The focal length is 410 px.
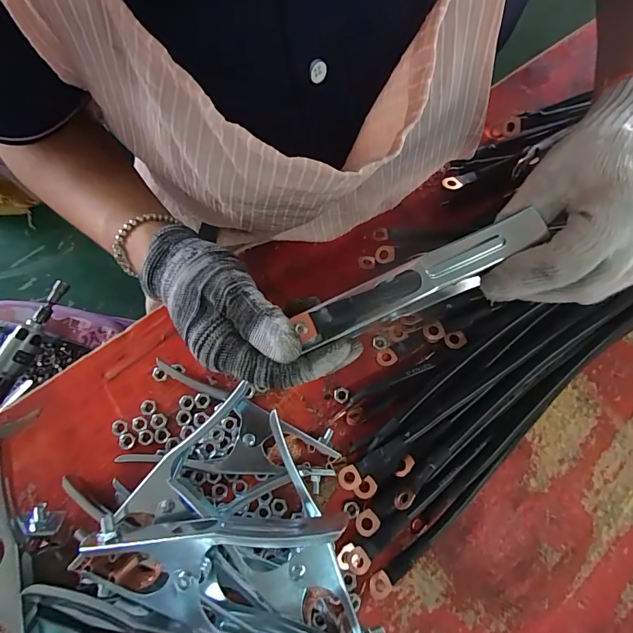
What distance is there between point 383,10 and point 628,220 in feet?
0.513

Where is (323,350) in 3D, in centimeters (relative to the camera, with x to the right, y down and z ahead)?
(0.4, 1.9, 22.7)

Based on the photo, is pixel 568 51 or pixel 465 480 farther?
pixel 568 51

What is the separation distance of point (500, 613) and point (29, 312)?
2.473ft

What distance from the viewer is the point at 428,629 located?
30.3 centimetres

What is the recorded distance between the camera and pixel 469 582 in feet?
1.018

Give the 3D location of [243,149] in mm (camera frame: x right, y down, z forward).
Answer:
(-35, -81, 194)

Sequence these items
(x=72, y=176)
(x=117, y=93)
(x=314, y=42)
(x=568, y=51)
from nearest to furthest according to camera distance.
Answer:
(x=314, y=42), (x=117, y=93), (x=72, y=176), (x=568, y=51)

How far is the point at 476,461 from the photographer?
312 mm

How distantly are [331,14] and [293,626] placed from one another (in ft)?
1.086

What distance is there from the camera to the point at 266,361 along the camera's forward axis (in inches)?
8.83

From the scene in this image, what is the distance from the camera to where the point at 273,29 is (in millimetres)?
189

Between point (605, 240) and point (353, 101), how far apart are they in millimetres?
148

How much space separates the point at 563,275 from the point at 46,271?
4.225ft

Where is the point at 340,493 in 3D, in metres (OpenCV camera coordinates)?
(0.018, 0.139, 0.323)

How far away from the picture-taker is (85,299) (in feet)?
3.582

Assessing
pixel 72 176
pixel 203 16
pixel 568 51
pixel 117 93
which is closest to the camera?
pixel 203 16

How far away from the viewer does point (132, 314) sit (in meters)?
1.151

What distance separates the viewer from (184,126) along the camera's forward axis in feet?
0.652

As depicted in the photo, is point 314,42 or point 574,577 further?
point 574,577

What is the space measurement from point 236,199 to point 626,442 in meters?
0.359

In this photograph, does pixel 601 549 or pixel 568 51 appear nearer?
pixel 601 549

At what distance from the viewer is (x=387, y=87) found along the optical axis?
0.208 metres
